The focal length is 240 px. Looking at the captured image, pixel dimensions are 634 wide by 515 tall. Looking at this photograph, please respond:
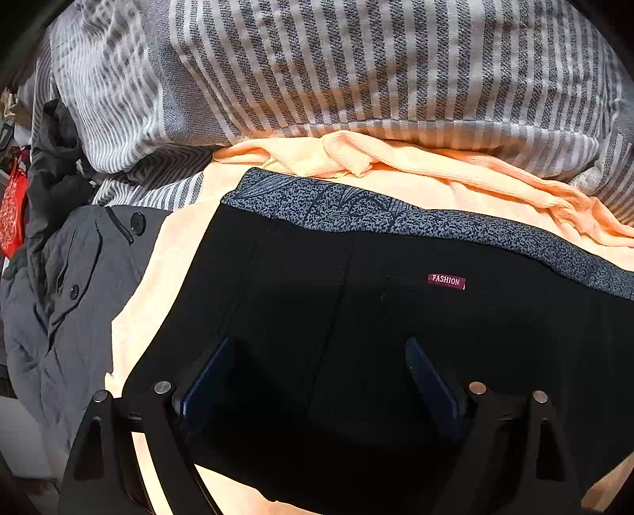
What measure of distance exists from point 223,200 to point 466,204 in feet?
0.56

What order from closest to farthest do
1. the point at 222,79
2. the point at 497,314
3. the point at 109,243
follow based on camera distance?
the point at 497,314 < the point at 222,79 < the point at 109,243

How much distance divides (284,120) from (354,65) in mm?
76

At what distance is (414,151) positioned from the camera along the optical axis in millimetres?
159

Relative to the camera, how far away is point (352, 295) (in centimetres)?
12.5

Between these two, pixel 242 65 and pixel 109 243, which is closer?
pixel 242 65

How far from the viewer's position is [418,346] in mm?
100

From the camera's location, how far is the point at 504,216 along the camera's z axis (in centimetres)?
13.6

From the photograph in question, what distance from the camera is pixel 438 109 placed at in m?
0.12

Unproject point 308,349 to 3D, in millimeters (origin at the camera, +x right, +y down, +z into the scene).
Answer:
(-5, 41, 120)

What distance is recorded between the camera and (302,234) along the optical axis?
0.14 metres

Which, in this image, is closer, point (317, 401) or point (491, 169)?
point (317, 401)

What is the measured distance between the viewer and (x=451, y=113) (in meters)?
0.12

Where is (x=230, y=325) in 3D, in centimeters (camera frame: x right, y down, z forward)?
(-5.0, 3.2, 12.9)

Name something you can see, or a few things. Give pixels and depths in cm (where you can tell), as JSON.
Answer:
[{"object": "grey-and-white striped duvet", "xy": [357, 71], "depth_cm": 11.6}, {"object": "orange sheet", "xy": [159, 277], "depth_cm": 16.1}, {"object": "dark grey coat", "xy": [60, 297]}, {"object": "grey patterned side band", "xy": [396, 222]}, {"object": "black pants", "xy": [357, 317], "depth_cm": 12.1}]

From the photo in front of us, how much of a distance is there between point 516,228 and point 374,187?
100 mm

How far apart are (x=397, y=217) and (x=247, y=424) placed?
5.36 inches

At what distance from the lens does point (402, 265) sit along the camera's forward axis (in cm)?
12.1
